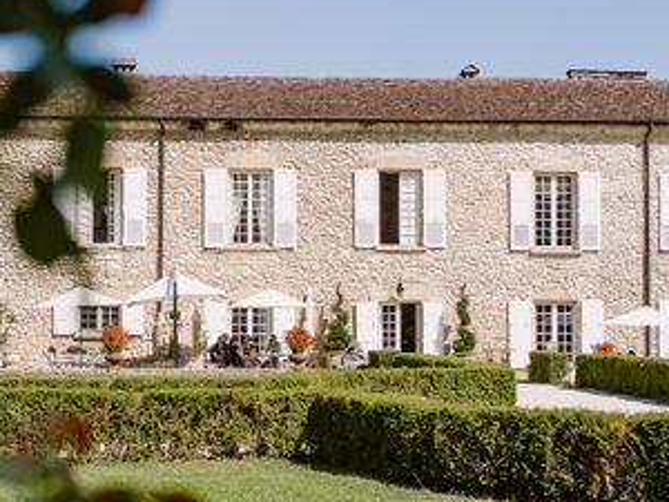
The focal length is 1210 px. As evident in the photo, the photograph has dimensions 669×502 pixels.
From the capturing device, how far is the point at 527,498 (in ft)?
36.8

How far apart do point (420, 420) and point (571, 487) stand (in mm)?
1686

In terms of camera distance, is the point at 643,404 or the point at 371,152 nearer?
the point at 643,404

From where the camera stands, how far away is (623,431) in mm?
10860

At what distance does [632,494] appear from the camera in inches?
429

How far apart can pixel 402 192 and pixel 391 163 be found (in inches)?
31.2

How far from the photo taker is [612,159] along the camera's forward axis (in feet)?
97.0

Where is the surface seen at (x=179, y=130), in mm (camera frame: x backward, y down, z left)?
(-28774, -2872, 3697)

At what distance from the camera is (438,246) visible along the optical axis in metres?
29.0

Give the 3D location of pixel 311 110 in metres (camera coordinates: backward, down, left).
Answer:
(-29.51, -3.43, 0.57)

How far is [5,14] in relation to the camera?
1005 millimetres

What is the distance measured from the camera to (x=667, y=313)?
90.5 ft

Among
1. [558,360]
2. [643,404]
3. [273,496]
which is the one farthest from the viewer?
[558,360]

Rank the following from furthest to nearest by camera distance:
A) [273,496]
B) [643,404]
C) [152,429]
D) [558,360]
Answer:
[558,360]
[643,404]
[152,429]
[273,496]

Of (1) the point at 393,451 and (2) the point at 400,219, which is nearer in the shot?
(1) the point at 393,451

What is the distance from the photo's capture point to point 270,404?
1412 centimetres

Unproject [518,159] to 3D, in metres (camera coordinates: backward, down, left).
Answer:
(-29.42, -2.22, -4.47)

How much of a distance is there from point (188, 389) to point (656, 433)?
18.9 feet

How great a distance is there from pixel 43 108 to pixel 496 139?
28770mm

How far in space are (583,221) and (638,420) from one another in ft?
61.9

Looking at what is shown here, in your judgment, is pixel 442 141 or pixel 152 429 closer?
pixel 152 429

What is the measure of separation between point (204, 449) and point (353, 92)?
18.2m

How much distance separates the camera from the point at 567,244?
1175 inches
